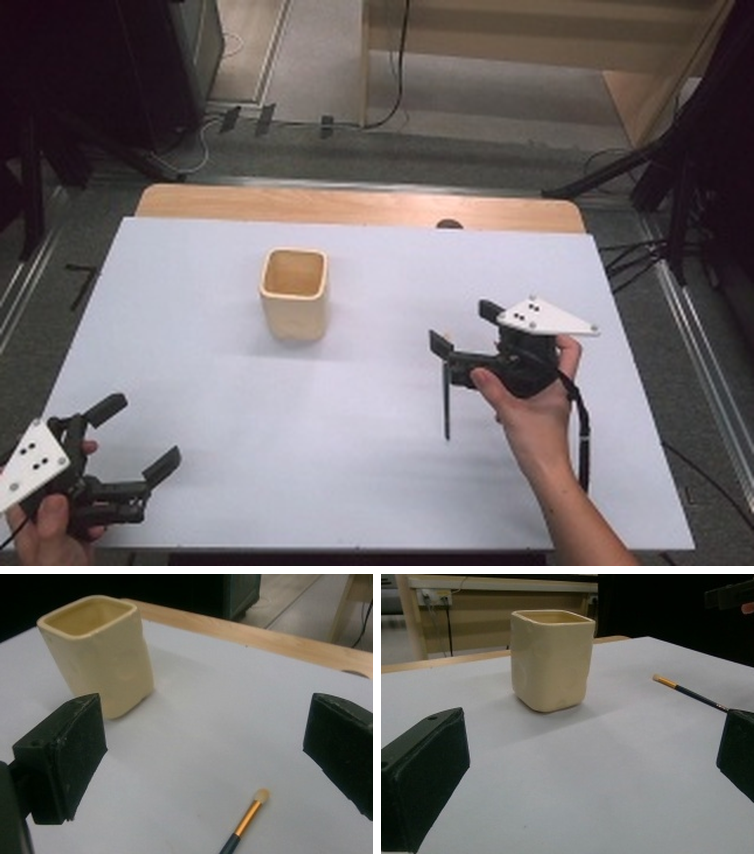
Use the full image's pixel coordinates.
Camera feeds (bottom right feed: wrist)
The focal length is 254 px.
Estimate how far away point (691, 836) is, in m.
0.19
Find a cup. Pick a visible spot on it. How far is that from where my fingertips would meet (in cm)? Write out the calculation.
Where the fingertips would meet: pixel (589, 718), depth ≈ 11.2 cm
Cup: pixel (552, 658), depth ≈ 28.1 cm
Ahead = object depth - fingertip depth = 28.1 - 11.2 = 16.9 cm
Right of the fingertips ≈ -2.5 cm
Down from the fingertips ≈ -6.3 cm
Straight-line distance = √(ahead² + right² + down²) = √(16.9² + (-2.5)² + (-6.3)²) = 18.2 cm
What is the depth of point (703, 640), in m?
1.12
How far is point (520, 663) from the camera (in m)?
0.31
